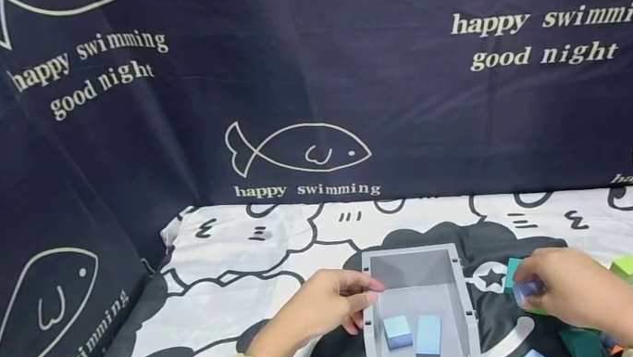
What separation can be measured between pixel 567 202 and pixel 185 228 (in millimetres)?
656

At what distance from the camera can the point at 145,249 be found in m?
0.756

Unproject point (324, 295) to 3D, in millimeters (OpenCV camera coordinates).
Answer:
(8, 134, 442)

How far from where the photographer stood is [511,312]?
1.665 feet

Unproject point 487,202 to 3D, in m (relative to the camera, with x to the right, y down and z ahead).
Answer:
(0.287, 0.042, 0.700)

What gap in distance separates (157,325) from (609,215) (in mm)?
692

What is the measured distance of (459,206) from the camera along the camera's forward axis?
2.314ft

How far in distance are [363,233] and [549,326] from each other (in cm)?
32.3

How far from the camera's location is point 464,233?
655 mm

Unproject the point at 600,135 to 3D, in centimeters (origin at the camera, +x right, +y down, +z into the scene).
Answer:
(41.4, -7.3, 59.4)

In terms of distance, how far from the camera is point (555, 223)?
62.5cm

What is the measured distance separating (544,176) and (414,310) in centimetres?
33.2

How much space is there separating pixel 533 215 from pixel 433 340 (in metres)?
0.305

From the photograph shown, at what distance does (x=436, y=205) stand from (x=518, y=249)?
0.549ft

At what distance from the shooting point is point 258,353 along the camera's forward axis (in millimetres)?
399

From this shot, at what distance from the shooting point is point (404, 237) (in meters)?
0.679

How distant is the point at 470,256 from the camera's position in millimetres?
607

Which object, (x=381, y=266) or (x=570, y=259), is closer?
(x=570, y=259)

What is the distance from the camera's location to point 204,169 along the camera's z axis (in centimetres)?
79.8
